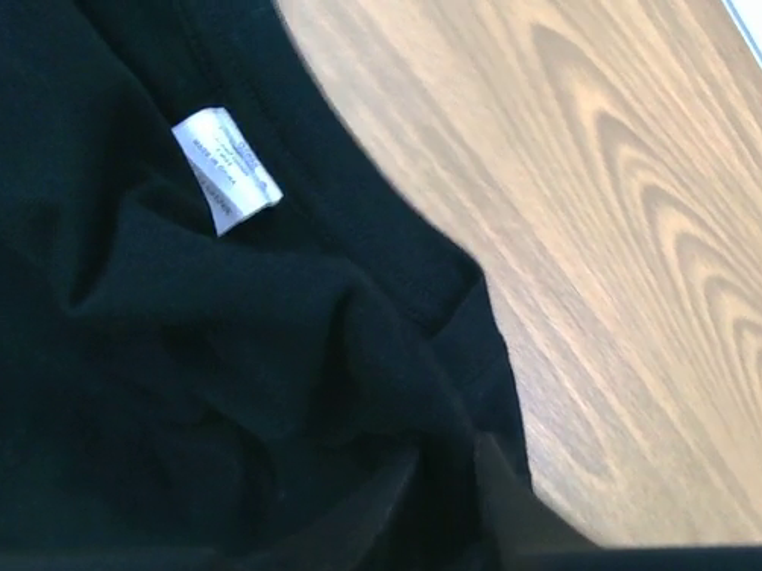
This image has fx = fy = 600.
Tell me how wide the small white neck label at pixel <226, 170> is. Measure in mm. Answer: About 17 millimeters.
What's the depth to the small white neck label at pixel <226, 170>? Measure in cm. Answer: About 16.6 centimeters.
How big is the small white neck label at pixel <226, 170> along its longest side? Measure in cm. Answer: About 3.1 centimeters.
